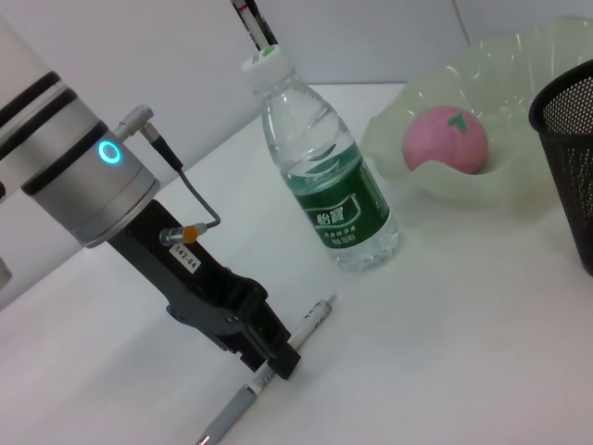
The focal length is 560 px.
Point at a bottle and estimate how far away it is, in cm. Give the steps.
Position in the image: (329, 190)
Endpoints: (260, 52), (376, 265)
Apparent size = √((376 - 260)² + (265 - 52)²) = 243 px
Actual size ≈ 18.3 cm
Distance from the camera = focal length × actual size / apparent size = 560 × 18.3 / 243 = 42.2 cm
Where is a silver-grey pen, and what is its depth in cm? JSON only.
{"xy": [310, 320], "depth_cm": 42.0}
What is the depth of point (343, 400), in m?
0.352
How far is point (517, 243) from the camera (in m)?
0.388
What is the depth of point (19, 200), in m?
0.793
